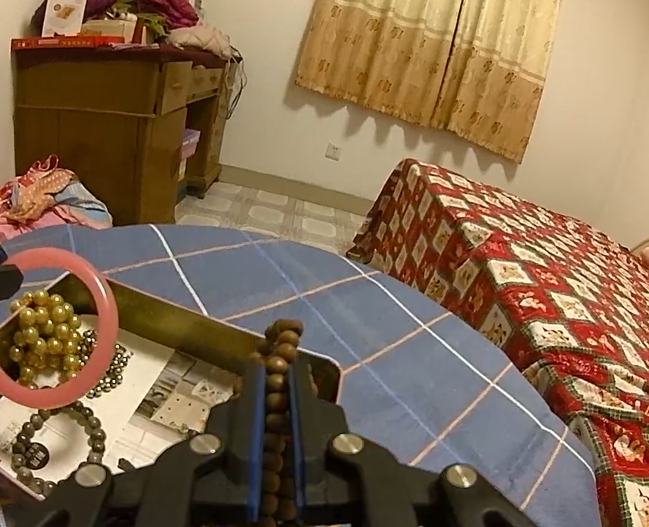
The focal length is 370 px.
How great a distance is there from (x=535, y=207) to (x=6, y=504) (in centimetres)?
171.1

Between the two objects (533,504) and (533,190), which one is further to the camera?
(533,190)

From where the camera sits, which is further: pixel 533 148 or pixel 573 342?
pixel 533 148

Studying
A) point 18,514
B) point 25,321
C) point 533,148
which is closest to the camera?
point 18,514

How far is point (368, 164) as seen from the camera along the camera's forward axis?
2284mm

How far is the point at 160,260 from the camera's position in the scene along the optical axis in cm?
32.6

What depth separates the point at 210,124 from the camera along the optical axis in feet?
5.759

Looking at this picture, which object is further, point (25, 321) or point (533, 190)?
point (533, 190)

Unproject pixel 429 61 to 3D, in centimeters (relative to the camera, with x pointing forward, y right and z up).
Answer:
(187.8, 65.2, 117.7)

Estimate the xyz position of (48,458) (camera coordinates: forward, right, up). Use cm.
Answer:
(14.1, -14.9, -10.9)

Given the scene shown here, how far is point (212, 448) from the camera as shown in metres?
0.067

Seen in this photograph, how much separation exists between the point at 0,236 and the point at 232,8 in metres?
1.796

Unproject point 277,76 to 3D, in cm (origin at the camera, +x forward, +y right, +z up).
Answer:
(198.9, -24.6, 111.7)

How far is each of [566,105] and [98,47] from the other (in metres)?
2.678

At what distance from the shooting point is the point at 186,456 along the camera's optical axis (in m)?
0.063

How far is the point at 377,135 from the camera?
218.8cm

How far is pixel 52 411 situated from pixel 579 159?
118.33 inches

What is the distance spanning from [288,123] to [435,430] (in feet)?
7.051

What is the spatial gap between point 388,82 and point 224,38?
99.3 cm

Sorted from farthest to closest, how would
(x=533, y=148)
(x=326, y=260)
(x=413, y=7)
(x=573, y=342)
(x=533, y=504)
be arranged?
1. (x=533, y=148)
2. (x=413, y=7)
3. (x=573, y=342)
4. (x=326, y=260)
5. (x=533, y=504)

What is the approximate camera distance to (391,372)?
29.7cm

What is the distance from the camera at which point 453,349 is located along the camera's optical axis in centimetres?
34.1

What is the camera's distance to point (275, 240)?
16.45 inches
